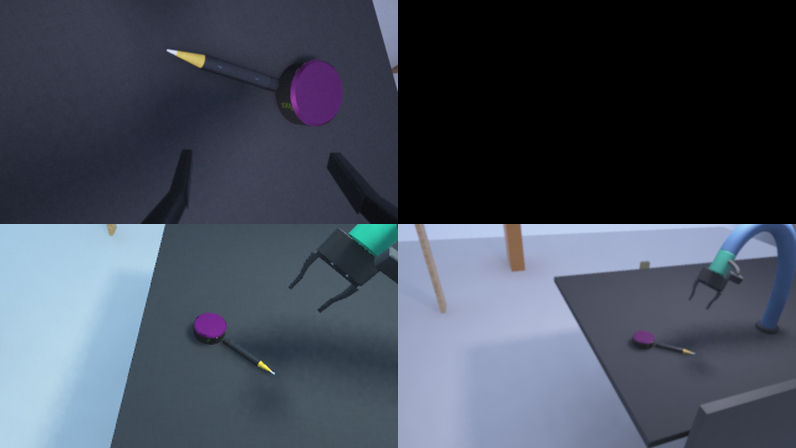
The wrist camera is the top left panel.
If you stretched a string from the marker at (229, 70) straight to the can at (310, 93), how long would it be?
Roughly 10.5 cm in a straight line.
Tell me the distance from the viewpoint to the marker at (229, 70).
I'd estimate 28.9 cm.
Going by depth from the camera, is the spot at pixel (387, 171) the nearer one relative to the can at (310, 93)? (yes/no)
no
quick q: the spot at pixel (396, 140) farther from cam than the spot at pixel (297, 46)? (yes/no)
yes
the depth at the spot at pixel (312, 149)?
Close to 36.0 cm.
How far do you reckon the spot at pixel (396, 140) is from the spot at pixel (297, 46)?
Just about 25.3 cm.
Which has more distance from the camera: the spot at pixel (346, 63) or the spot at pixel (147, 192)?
The spot at pixel (346, 63), I'd say.
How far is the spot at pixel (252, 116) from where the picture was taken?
About 32.3 cm.
